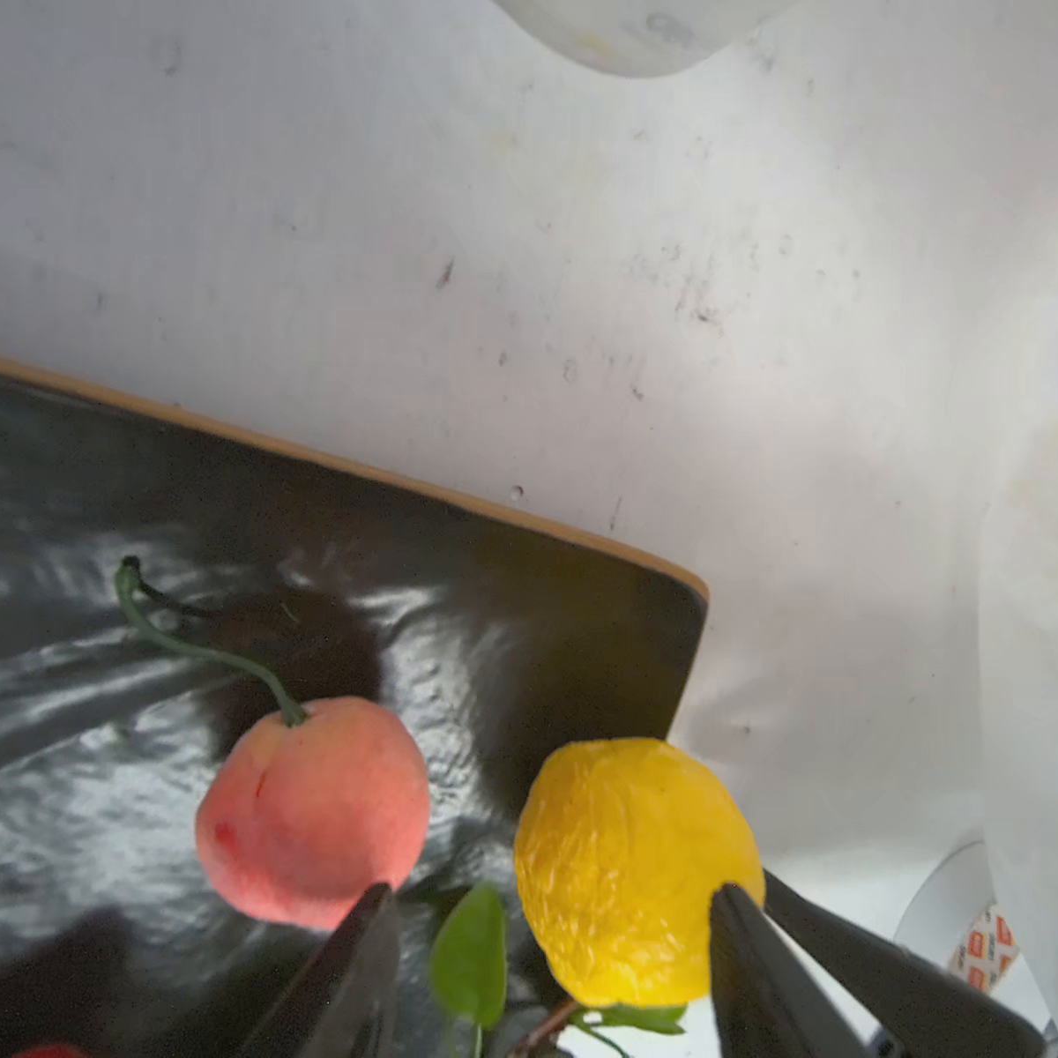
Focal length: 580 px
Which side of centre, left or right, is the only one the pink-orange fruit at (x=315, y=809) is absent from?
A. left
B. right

B. right

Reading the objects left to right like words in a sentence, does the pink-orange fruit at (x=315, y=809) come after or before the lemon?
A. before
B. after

A. before

